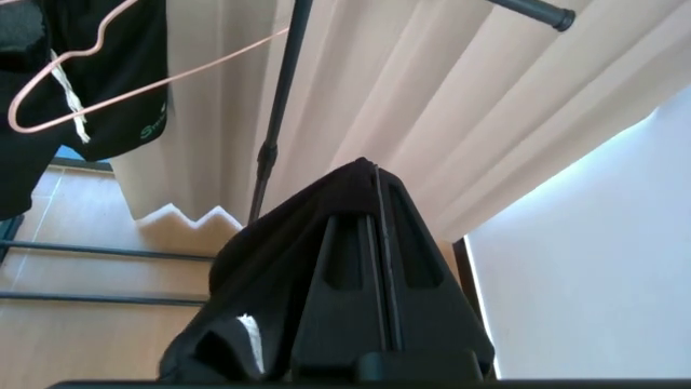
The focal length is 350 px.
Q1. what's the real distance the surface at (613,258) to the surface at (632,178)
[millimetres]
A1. 226 mm.

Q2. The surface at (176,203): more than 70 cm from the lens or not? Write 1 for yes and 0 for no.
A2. 1

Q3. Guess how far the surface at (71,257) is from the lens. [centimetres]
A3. 114.6 cm.

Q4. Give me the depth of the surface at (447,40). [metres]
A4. 0.728 m.

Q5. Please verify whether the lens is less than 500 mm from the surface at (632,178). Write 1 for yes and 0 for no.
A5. 0

